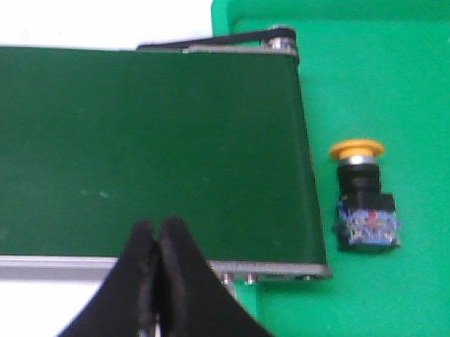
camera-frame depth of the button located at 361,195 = 331 millimetres
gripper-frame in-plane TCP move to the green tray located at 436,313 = right: 181 millimetres, down: 160 millimetres
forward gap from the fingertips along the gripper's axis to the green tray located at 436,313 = 164 millimetres
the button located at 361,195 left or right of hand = right
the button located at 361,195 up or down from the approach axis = down
